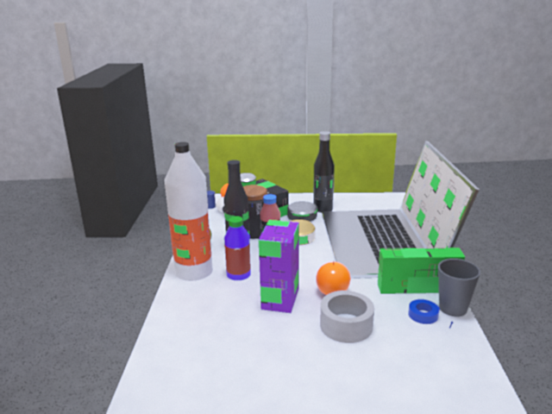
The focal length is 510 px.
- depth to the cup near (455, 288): 98.5 cm
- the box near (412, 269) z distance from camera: 107.1 cm
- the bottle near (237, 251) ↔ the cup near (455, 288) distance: 45.9 cm
